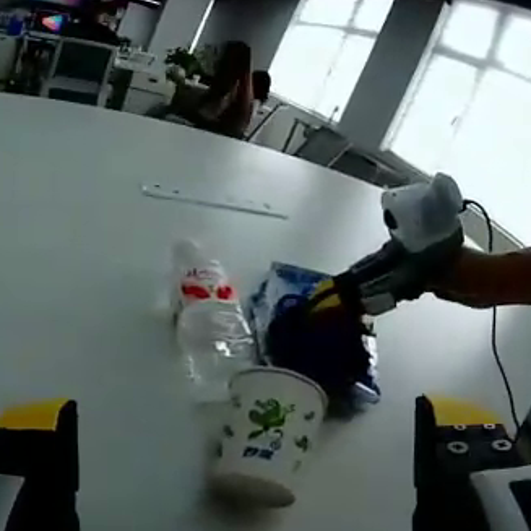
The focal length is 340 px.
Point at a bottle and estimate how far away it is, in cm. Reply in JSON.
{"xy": [213, 335], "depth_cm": 25.4}
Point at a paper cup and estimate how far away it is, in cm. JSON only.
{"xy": [275, 413], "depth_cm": 19.5}
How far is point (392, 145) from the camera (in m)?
2.82
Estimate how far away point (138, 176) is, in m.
0.58
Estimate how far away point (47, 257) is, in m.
0.31
